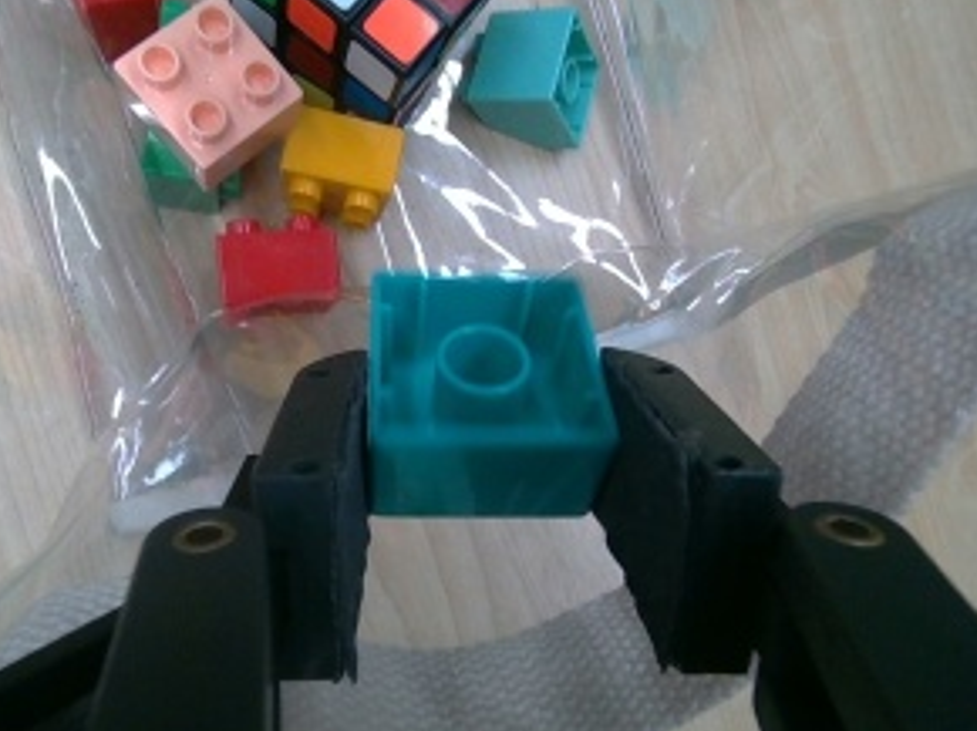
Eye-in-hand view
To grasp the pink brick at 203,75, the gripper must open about 3.1 cm.
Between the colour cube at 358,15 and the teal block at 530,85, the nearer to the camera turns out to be the colour cube.
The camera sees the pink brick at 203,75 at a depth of 17.3 cm.
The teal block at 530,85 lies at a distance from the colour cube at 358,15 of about 6.6 cm.
